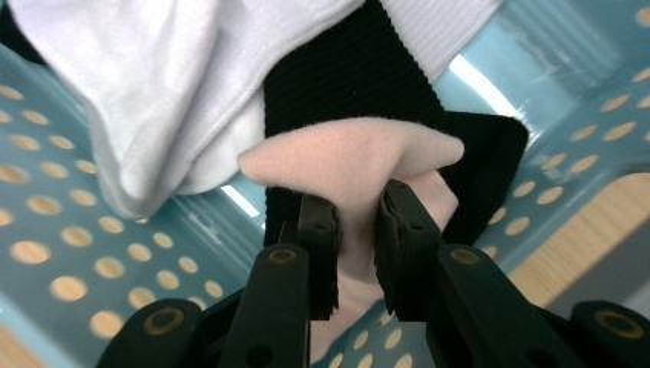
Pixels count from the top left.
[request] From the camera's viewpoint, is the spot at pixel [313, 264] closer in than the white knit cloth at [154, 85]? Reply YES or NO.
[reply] YES
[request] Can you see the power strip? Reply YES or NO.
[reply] NO
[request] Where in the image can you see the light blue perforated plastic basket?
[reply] [69, 253]
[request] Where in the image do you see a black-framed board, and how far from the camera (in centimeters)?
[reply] black-framed board not found
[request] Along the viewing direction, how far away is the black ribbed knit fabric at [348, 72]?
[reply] 13 centimetres
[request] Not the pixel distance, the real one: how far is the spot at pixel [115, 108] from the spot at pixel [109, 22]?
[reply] 4 centimetres
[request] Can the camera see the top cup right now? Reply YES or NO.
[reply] NO
